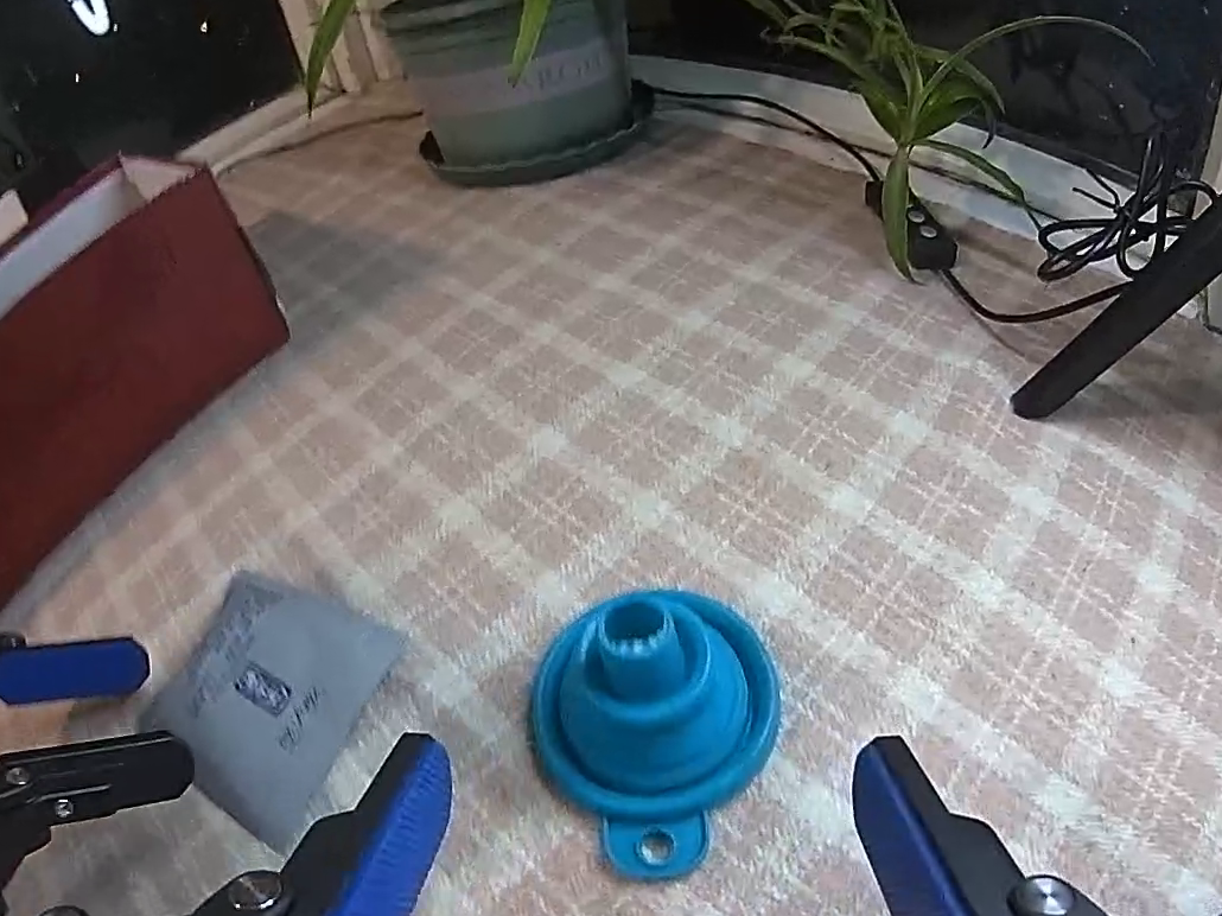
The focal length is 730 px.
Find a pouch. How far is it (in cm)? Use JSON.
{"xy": [279, 694], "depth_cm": 18.9}
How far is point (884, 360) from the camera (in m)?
0.251
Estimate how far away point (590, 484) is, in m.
0.232
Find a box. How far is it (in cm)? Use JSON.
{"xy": [53, 374], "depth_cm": 22.0}
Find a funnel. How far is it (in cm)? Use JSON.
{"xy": [655, 712], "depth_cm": 15.2}
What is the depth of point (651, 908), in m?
0.154
